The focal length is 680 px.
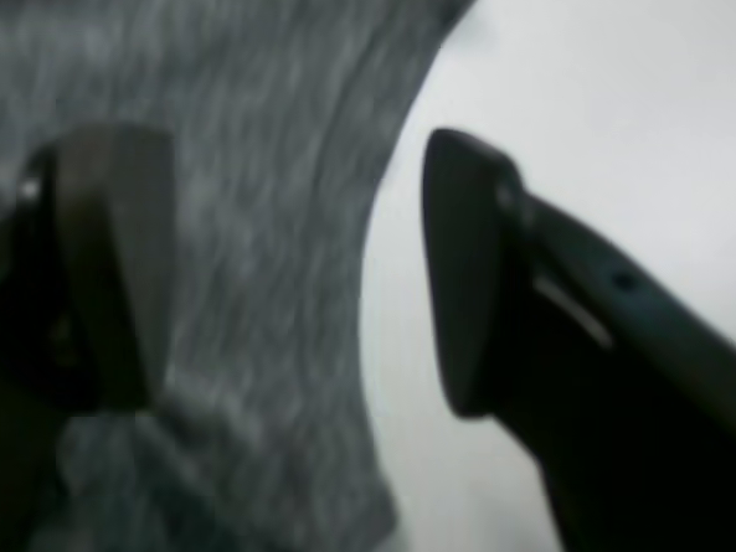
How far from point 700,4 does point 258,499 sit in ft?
0.694

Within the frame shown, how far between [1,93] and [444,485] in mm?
145

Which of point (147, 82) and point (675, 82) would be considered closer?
point (147, 82)

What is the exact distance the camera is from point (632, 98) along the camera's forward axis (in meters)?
0.217

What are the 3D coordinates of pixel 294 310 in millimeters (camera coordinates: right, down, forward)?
(-18, 8, 167)

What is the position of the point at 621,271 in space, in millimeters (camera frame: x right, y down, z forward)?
(28, -1, 81)

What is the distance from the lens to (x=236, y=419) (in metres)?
0.159

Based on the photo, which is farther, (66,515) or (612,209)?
(612,209)

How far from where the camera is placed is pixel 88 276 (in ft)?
0.261

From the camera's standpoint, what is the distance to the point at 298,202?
0.569ft

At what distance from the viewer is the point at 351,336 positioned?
17.2cm

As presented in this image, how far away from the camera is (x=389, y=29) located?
7.56 inches

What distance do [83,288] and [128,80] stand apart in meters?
0.103

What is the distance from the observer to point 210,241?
0.164m

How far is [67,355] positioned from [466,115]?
0.140m

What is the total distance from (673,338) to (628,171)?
15.2 centimetres

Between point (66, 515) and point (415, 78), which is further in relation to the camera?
point (415, 78)

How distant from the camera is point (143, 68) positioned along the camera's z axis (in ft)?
0.547

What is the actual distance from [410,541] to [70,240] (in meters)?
0.122

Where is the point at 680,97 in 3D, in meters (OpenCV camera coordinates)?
(0.098, -0.057, 0.223)

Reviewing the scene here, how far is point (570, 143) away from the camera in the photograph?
0.205m
